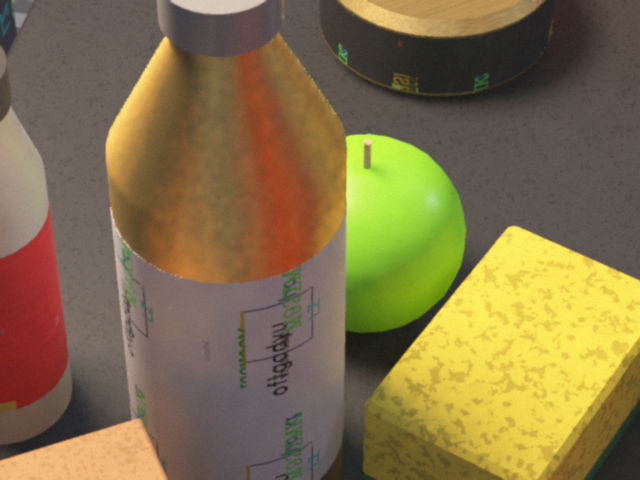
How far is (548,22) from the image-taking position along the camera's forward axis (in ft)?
2.389

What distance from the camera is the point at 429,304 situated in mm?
627

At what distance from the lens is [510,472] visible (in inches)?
22.05

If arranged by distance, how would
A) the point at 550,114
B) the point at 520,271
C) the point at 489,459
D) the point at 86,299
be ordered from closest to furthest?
the point at 489,459
the point at 520,271
the point at 86,299
the point at 550,114

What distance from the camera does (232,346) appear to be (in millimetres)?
529

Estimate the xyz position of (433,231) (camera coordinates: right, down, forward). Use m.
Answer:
(0.034, -0.003, 0.614)

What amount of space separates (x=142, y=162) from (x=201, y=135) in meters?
0.019

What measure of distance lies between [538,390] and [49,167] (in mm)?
206

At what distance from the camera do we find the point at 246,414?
549 millimetres

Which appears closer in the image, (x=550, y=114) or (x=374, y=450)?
(x=374, y=450)

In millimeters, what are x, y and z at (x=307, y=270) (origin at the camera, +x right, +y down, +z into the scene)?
(-3, 8, 520)

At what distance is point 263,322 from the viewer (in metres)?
0.525

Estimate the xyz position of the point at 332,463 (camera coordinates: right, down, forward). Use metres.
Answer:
(0.004, 0.065, 0.592)

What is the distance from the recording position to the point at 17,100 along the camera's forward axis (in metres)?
0.723

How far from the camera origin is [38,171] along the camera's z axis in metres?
0.561

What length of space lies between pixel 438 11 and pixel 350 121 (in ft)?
0.162

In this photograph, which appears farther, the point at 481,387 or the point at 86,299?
the point at 86,299

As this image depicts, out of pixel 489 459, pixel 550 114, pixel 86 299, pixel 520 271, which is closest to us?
pixel 489 459

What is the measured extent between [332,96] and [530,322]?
15.8 cm

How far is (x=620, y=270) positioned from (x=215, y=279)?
0.650 ft

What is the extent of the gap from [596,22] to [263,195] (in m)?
0.289

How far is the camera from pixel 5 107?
54.0 centimetres
